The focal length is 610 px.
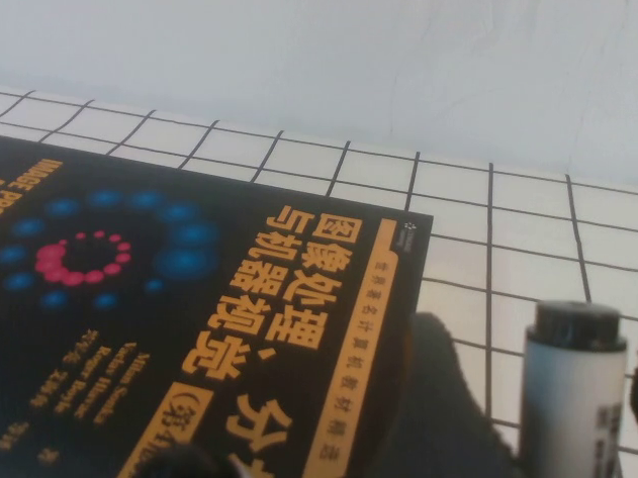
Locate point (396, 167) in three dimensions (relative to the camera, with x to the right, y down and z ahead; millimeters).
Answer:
(52, -48, 409)

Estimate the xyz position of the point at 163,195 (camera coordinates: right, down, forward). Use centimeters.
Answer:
(-7.8, -2.2, 30.6)

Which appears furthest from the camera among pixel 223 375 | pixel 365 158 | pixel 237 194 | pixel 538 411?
pixel 365 158

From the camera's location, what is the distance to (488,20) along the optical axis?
0.366m

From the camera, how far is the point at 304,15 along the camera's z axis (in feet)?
1.270

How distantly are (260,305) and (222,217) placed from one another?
64 millimetres

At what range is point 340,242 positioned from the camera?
0.283m

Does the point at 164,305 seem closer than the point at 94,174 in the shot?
Yes

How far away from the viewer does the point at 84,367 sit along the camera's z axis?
220 mm

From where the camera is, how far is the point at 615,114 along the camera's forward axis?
15.04 inches

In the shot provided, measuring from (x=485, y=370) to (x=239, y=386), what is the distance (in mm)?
226

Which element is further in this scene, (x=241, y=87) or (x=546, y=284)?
(x=241, y=87)

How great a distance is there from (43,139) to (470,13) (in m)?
0.282

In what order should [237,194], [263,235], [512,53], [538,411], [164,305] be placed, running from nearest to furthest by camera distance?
[538,411] → [164,305] → [263,235] → [237,194] → [512,53]

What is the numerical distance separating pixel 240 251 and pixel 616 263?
0.686ft

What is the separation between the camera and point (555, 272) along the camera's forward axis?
1.088ft

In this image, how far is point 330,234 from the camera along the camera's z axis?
0.940 ft

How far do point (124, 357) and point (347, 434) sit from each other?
8.6 centimetres

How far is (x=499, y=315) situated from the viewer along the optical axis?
30.1 cm

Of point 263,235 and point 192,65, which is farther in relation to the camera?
point 192,65

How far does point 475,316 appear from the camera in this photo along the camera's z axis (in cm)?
30.0

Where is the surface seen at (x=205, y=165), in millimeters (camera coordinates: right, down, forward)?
(-72, -47, 390)

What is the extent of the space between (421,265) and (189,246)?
0.104 meters
